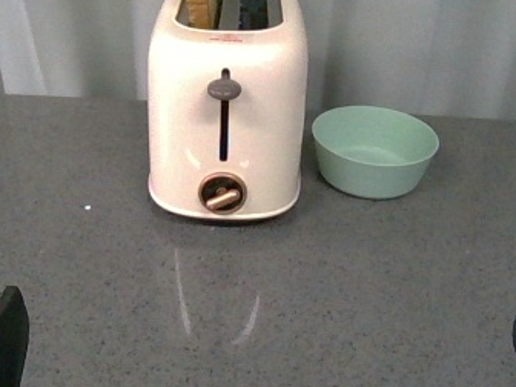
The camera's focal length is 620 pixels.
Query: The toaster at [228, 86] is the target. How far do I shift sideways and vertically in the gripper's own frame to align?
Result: Right by 0.4 centimeters, then down by 9.2 centimeters.
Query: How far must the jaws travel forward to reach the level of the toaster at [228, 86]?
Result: Approximately 34.2 centimeters.
